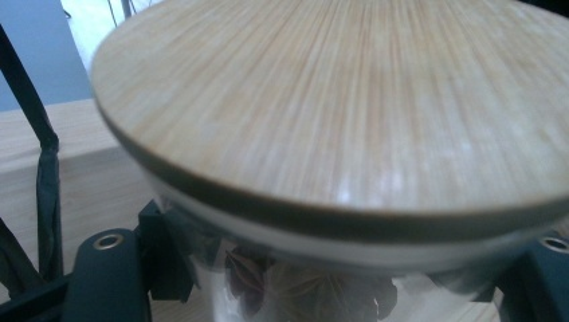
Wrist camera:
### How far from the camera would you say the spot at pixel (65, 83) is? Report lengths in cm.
139.4 centimeters

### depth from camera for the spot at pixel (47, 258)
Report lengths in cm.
16.5 centimeters

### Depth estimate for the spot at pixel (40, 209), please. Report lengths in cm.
19.1 centimeters

